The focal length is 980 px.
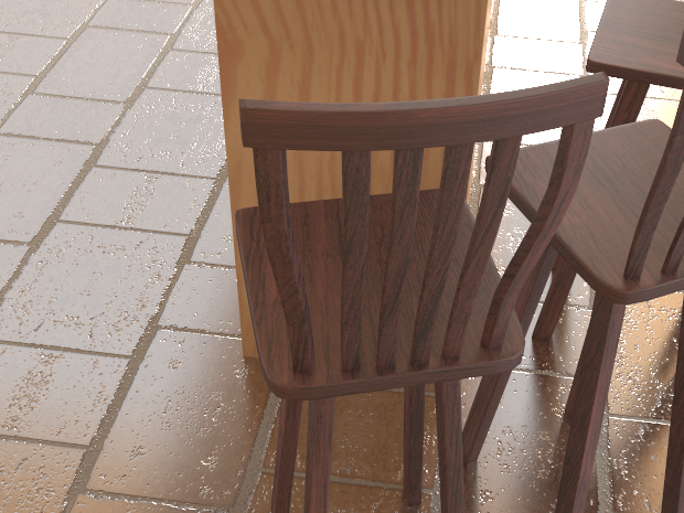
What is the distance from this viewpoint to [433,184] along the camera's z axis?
2137 mm

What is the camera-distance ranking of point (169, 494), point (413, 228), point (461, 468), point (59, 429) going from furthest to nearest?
point (59, 429), point (169, 494), point (461, 468), point (413, 228)

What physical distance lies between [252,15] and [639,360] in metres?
1.37

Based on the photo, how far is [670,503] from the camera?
6.72 ft

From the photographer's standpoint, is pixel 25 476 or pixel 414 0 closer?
pixel 414 0

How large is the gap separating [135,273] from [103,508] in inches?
31.8

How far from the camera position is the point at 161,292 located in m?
2.77

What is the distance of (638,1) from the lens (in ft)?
7.55

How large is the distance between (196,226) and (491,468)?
3.99 feet

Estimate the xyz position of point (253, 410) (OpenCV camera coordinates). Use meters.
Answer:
(-0.22, 0.38, 2.44)

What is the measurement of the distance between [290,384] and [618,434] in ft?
4.27

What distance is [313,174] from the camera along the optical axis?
2.18m

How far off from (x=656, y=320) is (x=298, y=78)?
129cm

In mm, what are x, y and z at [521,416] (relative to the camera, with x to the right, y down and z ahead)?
(447, 399, 2417)

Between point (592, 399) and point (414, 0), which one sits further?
point (414, 0)

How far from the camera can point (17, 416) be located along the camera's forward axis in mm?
2424

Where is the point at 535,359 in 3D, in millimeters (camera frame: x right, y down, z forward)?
(515, 273, 2572)

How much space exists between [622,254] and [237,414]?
1185mm

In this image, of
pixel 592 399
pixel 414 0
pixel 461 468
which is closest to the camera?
pixel 461 468

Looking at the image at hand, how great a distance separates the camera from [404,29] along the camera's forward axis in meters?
1.92

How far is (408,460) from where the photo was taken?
6.78ft

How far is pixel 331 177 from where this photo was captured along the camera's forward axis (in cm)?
217

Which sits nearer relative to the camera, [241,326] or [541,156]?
[541,156]
